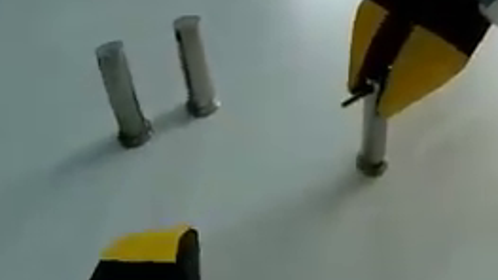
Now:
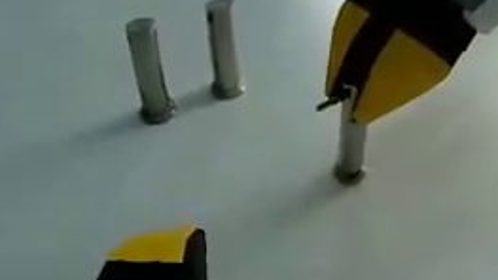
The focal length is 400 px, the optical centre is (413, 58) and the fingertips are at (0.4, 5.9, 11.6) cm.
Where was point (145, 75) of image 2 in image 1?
[119, 98]
